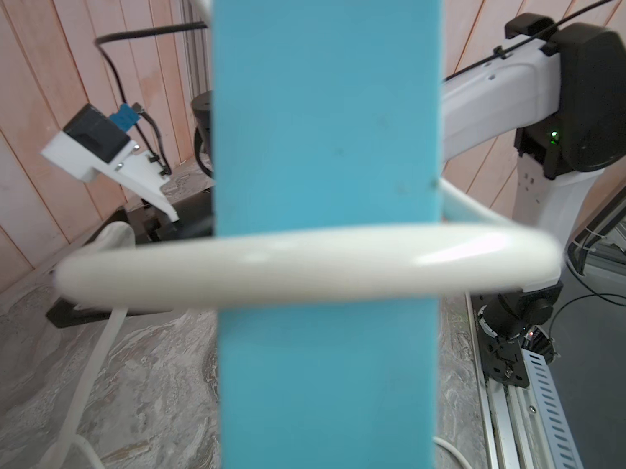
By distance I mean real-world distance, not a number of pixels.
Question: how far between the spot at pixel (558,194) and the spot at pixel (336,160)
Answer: Approx. 13.7 inches

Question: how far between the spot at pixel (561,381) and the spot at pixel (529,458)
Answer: Approx. 6.0 inches

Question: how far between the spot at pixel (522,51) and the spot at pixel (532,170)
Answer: Approx. 4.9 inches

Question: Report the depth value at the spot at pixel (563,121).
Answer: Approx. 9.2 inches

